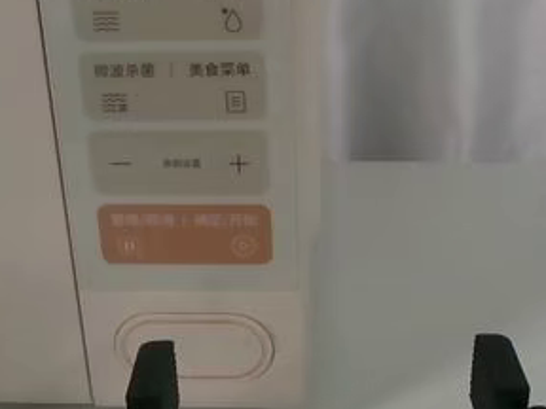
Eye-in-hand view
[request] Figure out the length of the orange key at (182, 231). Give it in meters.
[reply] 0.059 m
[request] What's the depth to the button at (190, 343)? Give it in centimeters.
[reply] 27.1 cm
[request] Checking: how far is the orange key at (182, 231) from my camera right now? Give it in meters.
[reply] 0.254 m
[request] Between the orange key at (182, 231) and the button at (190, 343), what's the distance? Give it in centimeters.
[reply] 4.6 cm
